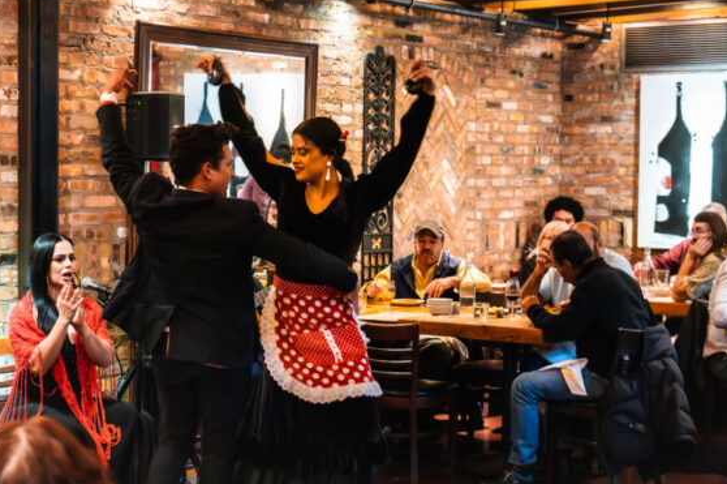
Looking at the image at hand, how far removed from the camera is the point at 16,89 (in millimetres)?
6143

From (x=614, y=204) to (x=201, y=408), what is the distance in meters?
7.45

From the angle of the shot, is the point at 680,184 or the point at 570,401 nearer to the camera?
the point at 570,401

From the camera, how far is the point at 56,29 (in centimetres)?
622

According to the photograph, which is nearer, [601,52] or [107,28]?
[107,28]

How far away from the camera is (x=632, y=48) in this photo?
1046cm

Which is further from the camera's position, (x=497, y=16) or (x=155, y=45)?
(x=497, y=16)

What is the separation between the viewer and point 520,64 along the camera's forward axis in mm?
10361

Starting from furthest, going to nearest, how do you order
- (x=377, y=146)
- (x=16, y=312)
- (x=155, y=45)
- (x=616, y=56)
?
1. (x=616, y=56)
2. (x=377, y=146)
3. (x=155, y=45)
4. (x=16, y=312)

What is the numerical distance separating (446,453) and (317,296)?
3.13 metres

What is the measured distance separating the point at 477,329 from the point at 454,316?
0.39 meters

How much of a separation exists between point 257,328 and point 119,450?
3.05 feet

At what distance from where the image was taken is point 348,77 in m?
8.49

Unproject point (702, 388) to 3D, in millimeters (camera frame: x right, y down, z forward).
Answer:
(1890, 813, 6562)

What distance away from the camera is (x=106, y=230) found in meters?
6.70

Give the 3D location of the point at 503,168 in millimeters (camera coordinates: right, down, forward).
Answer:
(1208, -629, 10173)

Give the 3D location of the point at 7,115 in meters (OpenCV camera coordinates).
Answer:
(-1.83, -0.65, 6.12)

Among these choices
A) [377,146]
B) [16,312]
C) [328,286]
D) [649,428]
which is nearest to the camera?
[328,286]

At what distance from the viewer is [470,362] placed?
6919mm

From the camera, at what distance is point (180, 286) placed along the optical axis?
12.4ft

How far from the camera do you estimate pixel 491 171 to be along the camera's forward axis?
32.9 feet

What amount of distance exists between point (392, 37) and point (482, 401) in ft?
9.93

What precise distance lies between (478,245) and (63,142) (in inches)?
173
